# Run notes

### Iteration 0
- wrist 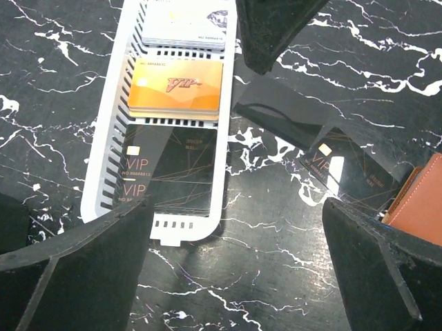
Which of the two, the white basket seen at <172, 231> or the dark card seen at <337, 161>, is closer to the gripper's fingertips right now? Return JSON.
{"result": "white basket"}
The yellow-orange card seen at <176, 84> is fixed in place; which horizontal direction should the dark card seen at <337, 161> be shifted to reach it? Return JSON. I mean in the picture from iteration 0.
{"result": "left"}

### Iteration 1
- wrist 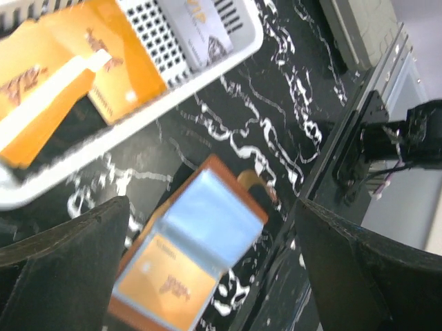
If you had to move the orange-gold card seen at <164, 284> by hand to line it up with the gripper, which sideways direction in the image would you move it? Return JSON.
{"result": "right"}
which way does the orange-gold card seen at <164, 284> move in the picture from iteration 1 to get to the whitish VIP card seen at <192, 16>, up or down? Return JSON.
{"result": "up"}
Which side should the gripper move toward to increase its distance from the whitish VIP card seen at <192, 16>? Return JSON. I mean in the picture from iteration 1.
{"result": "right"}
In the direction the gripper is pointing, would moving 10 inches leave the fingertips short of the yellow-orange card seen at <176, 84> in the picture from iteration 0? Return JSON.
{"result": false}
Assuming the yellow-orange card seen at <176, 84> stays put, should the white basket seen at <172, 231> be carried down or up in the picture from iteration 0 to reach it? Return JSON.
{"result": "up"}
